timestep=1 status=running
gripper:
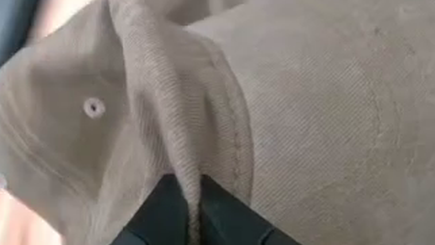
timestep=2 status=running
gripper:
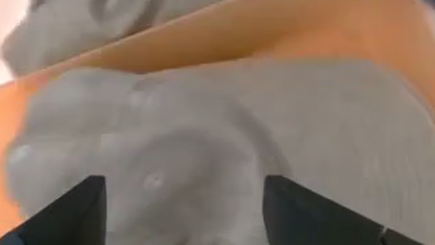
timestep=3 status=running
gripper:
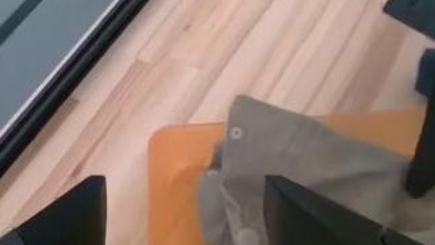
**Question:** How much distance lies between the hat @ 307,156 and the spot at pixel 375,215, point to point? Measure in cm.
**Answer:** 5.4 cm

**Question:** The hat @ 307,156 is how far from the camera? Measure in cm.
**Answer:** 28.2 cm

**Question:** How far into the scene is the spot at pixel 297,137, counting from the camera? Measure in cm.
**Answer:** 28.7 cm

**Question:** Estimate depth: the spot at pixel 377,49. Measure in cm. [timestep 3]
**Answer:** 48.3 cm

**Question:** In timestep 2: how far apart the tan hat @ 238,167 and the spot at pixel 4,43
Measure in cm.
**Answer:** 19.9 cm

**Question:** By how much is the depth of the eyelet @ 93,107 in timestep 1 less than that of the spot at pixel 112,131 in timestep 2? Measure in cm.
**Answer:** 2.4 cm

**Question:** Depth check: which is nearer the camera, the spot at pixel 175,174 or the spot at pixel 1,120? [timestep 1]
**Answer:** The spot at pixel 175,174

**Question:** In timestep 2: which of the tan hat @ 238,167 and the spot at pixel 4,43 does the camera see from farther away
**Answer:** The spot at pixel 4,43

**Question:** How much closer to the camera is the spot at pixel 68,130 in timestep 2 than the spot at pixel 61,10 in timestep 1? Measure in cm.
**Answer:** 24.3 cm

